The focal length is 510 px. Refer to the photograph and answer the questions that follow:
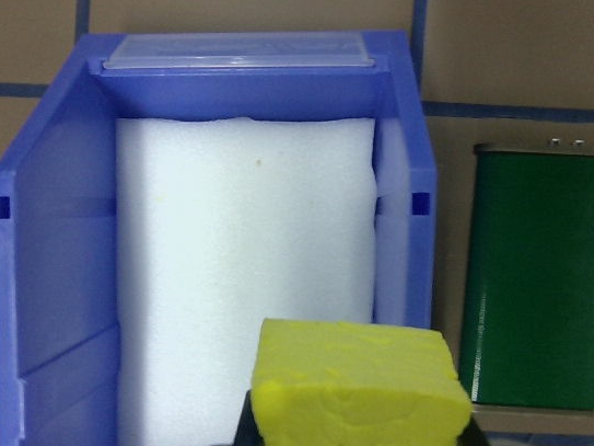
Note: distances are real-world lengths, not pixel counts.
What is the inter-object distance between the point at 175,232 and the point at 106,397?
0.114 m

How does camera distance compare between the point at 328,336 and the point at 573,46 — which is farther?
the point at 573,46

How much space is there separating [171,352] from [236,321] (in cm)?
4.9

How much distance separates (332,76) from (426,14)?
4.42 inches

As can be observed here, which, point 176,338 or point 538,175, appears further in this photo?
point 176,338

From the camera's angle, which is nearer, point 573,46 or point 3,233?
point 3,233

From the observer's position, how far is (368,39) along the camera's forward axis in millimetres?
308

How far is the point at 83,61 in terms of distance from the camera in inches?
12.03

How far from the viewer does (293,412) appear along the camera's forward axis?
0.125 metres

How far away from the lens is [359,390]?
125 mm

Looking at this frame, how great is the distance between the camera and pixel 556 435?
0.361 meters

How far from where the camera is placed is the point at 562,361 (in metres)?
0.293

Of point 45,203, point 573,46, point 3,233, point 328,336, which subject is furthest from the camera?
point 573,46

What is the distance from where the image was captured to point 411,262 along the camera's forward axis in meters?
0.229

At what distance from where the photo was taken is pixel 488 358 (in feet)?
0.969

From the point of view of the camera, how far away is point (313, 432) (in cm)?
12.5

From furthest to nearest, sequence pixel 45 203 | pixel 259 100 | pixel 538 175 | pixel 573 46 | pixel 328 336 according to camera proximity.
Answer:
pixel 573 46
pixel 259 100
pixel 538 175
pixel 45 203
pixel 328 336

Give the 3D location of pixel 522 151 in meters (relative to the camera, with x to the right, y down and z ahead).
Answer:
(0.131, -0.041, 0.292)

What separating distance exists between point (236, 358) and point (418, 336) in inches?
8.08

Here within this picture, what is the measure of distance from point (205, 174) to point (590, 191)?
0.236 metres

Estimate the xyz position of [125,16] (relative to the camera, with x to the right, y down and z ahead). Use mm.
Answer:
(-124, -148, 372)

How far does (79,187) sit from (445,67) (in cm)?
25.7

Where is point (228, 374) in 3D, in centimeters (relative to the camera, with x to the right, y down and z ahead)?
(-4.6, 10.1, 33.7)
